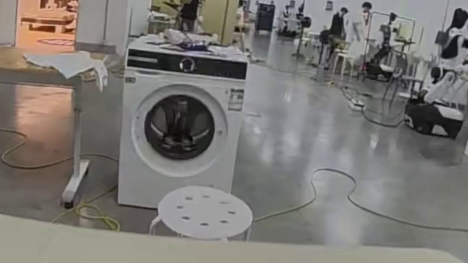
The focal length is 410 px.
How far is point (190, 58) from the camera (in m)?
1.903
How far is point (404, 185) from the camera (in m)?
2.962
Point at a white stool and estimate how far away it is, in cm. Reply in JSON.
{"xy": [207, 214], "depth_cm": 129.4}
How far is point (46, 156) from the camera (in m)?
2.514
